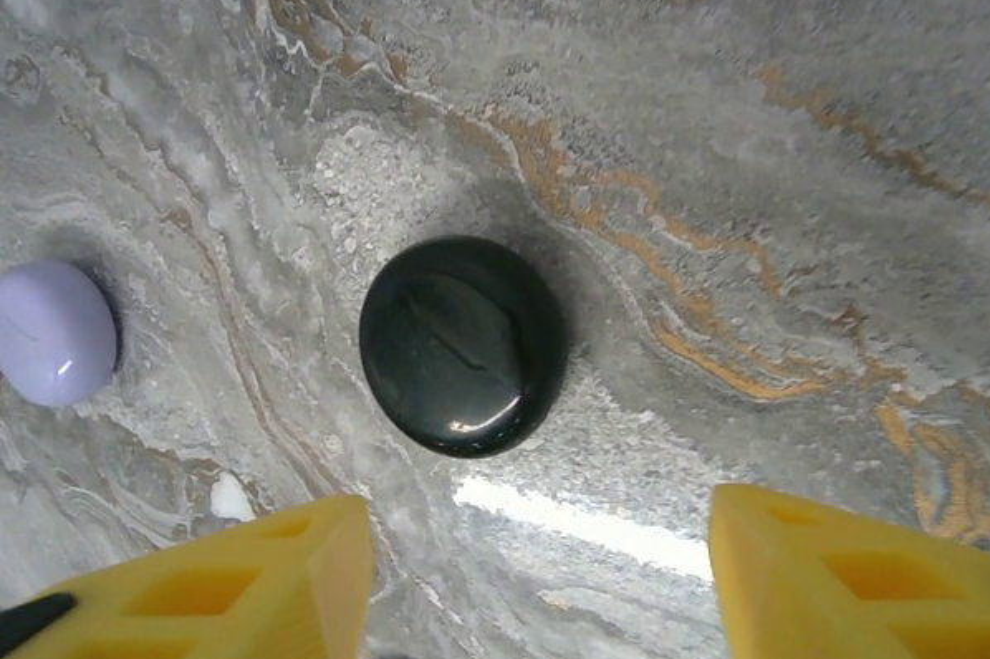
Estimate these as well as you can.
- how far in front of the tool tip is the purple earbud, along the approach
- Approximately 4.2 inches.
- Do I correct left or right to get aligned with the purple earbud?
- Easy: left.
